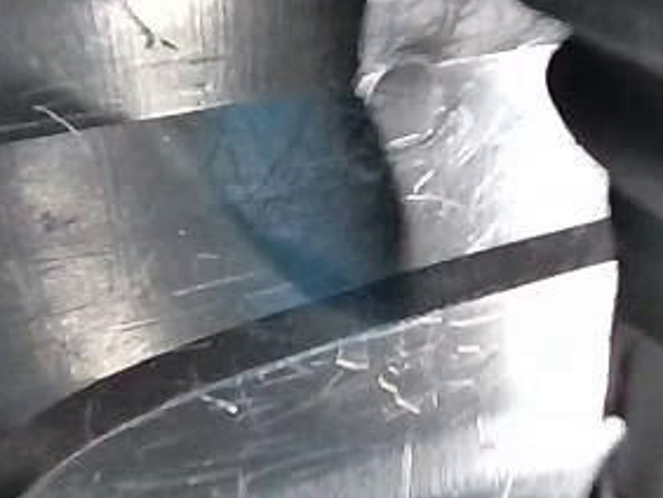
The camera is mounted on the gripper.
1. Depth of point (245,29) from the viewer?
a) 3.5 cm
b) 6.3 cm
b
2. I'm trying to figure out if point (104,299) or point (563,19) is closer to the camera. Which?
a) point (104,299)
b) point (563,19)
b
3. How far does the camera sit from point (635,402)?
a) 7.2 cm
b) 17.4 cm
c) 11.2 cm
a
4. depth from camera for point (74,137)
a) 7.1 cm
b) 14.3 cm
a
5. What distance separates point (278,55) from the camera?
a) 3.8 cm
b) 6.8 cm
c) 12.2 cm
d) 2.1 cm
b
6. Is point (17,308) at less than 10 cm from the camera?
a) No
b) Yes
b
